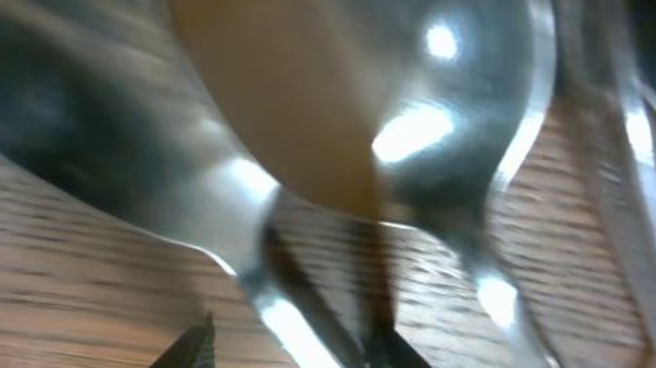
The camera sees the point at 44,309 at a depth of 9.1cm.
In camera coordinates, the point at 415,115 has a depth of 7.2cm.
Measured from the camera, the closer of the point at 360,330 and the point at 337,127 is the point at 337,127.
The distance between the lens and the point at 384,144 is 7.4cm.
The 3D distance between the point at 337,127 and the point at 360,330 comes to 4.6cm.
